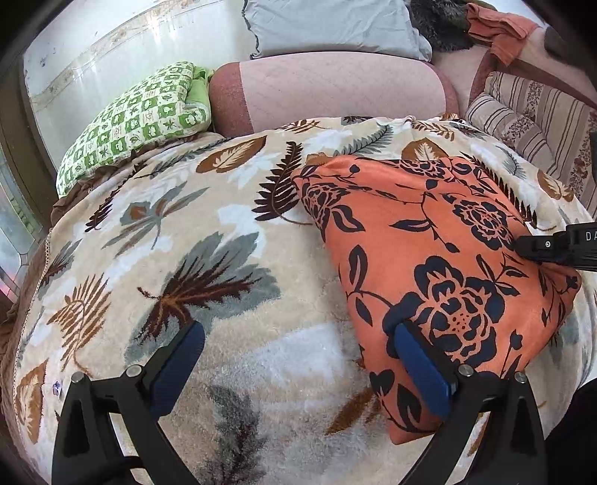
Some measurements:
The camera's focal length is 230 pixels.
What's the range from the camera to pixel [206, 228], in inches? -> 10.0 in
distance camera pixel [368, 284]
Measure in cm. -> 12.7 cm
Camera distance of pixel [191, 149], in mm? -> 437 mm
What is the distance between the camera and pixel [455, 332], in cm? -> 9.2 cm
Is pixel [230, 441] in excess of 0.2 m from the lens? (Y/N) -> N
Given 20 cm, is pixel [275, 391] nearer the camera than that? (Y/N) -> Y
